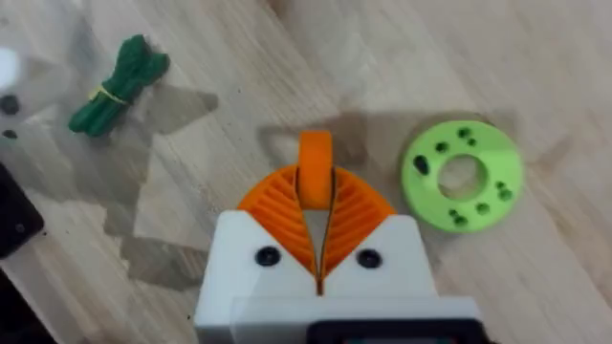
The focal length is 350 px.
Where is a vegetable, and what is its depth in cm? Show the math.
Location: (119, 83)
Edge pixels: (84, 132), (151, 48)
Size in the image = √((151 - 84)² + (132 - 48)²) = 107 px
True size ≈ 9.1 cm
Distance = focal length × true size / size in the image = 350 × 9.1 / 107 = 29.8 cm
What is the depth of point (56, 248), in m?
0.33
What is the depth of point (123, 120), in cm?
31.1
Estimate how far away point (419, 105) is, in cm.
28.3
